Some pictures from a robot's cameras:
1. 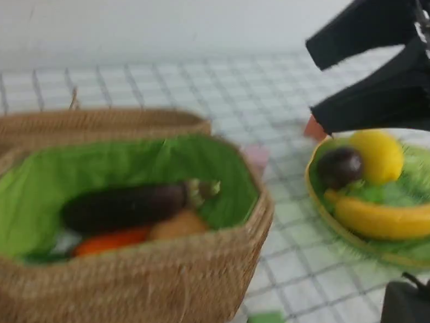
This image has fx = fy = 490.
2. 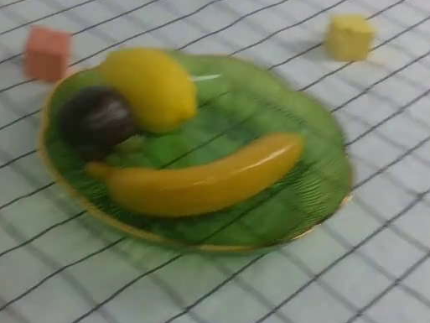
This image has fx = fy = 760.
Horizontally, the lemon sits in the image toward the left.
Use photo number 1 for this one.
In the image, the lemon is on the right.
